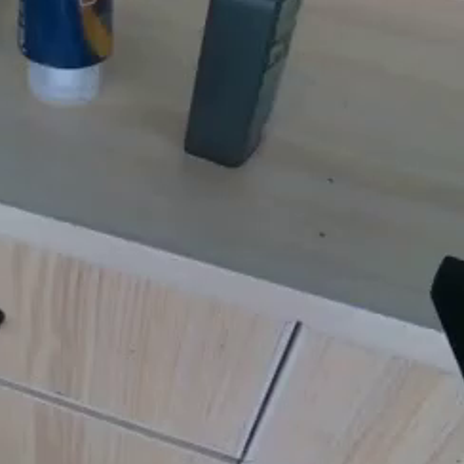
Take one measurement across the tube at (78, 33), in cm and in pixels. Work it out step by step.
Actual size ~ 5.4 cm
Endpoints: (19, 33), (113, 33)
Size in pixels = 113 - 19 = 94 px
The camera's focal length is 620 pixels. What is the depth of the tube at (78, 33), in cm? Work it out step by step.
Distance from the camera = focal length * actual size / size in pixels = 620 * 5.4 / 94 = 35.6 cm
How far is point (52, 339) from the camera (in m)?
0.374
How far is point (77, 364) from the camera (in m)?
0.386
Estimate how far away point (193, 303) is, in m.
0.320
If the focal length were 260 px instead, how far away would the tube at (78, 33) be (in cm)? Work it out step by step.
Distance from the camera = focal length * actual size / size in pixels = 260 * 5.4 / 94 = 14.9 cm
